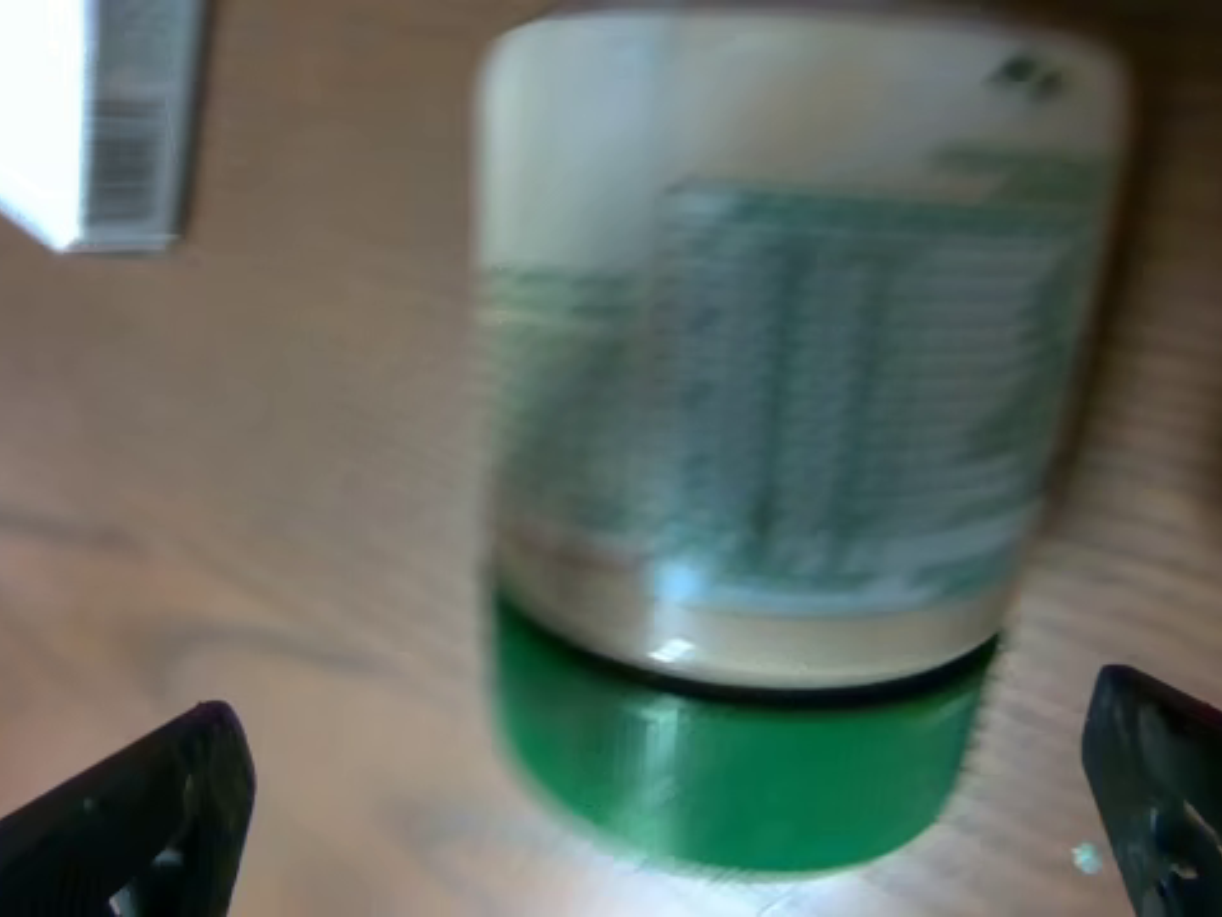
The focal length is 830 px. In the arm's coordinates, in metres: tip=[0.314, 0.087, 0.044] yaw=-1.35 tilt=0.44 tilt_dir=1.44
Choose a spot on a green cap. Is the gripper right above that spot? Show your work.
Green cap: at (731, 762)
Where the gripper would land: (645, 758)
Gap right in the image ≈ 0.011 m
Gap up in the image ≈ 0.004 m
Image right, in the arm's axes = (cos(yaw), sin(yaw)) = (cos(-1.35), sin(-1.35)) = (0.219, -0.976)
Image up, in the arm's axes = (-sin(yaw), cos(yaw)) = (0.976, 0.219)
Move = gap right × image right + gap up × image up = 0.011 × (0.219, -0.976) + 0.004 × (0.976, 0.219) = (0.006, -0.010) m
New position = tip + move = (0.314, 0.087) + (0.006, -0.010) = (0.320, 0.077) m
Distance to move = √(0.006² + (-0.010)²) = 0.012 m
Lined up (within 0.02 m)? 0.012 < 0.02, so yes
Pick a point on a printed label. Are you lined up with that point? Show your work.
Printed label: at (818, 383)
Where the gripper would land: (645, 758)
Gap right in the image ≈ 0.017 m
Gap up in the image ≈ 0.045 m
Image right, in the arm's axes = (cos(yaw), sin(yaw)) = (cos(-1.35), sin(-1.35)) = (0.219, -0.976)
Image up, in the arm's axes = (-sin(yaw), cos(yaw)) = (0.976, 0.219)
Move = gap right × image right + gap up × image up = 0.017 × (0.219, -0.976) + 0.045 × (0.976, 0.219) = (0.048, -0.007) m
New position = tip + move = (0.314, 0.087) + (0.048, -0.007) = (0.362, 0.080) m
Distance to move = √(0.048² + (-0.007)²) = 0.049 m
Lined up (within 0.02 m)? 0.049 ≥ 0.02, so no
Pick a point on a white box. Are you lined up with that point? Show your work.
White box: at (70, 115)
Where the gripper would land: (645, 758)
Gap right in the image ≈ -0.135 m
Gap up in the image ≈ 0.078 m
Image right, in the arm's axes = (cos(yaw), sin(yaw)) = (cos(-1.35), sin(-1.35)) = (0.219, -0.976)
Image up, in the arm's axes = (-sin(yaw), cos(yaw)) = (0.976, 0.219)
Move = gap right × image right + gap up × image up = -0.135 × (0.219, -0.976) + 0.078 × (0.976, 0.219) = (0.047, 0.149) m
New position = tip + move = (0.314, 0.087) + (0.047, 0.149) = (0.361, 0.236) m
Distance to move = √(0.047² + 0.149²) = 0.156 m
Lined up (within 0.02 m)? 0.156 ≥ 0.02, so no
